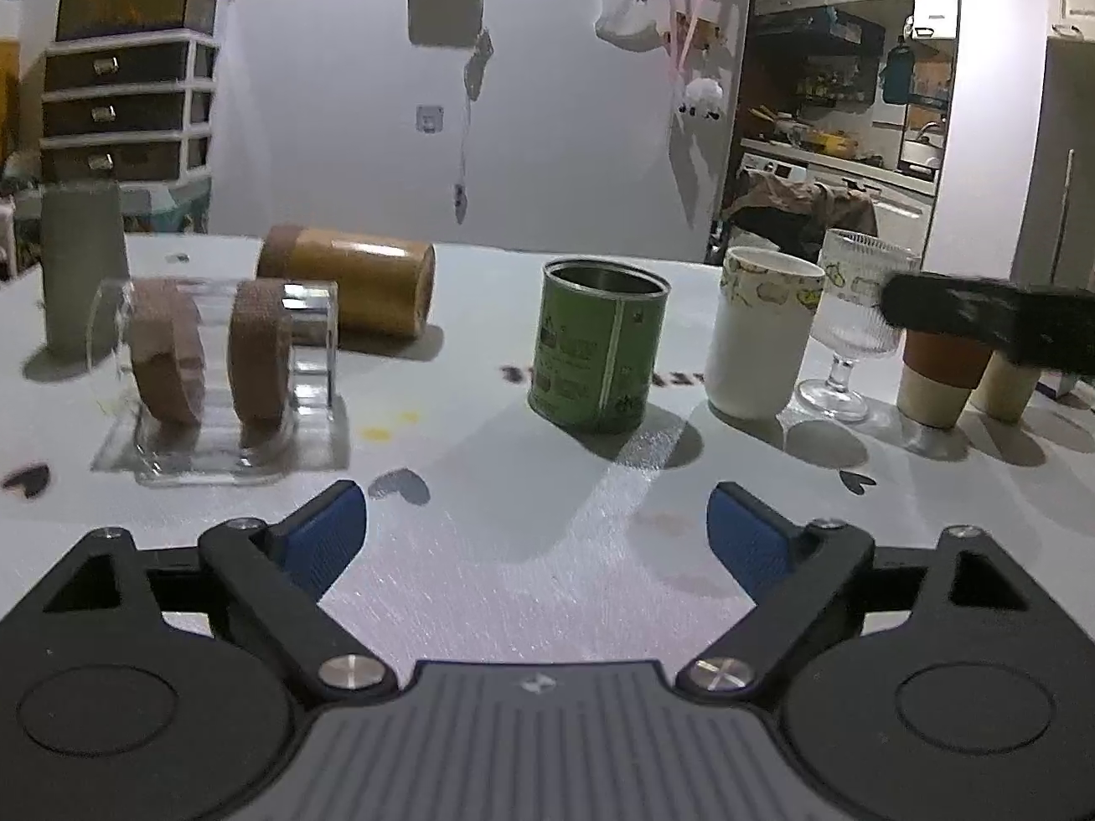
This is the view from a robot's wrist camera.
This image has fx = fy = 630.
Operator: If the white patterned cup at (760, 340) drifted to the left in the image, would it gain clearance from the grey cylinder at (81, 270)?
Robot: no
Operator: Along the camera's left-right direction, which way would the grey cylinder at (81, 270) have to move to get farther from the green metal cup at (599, 356): right or left?
Robot: left
Operator: To push the white patterned cup at (760, 340) off the farther of the photo's left and right edges, which side of it do I poke, left or right?
Robot: right
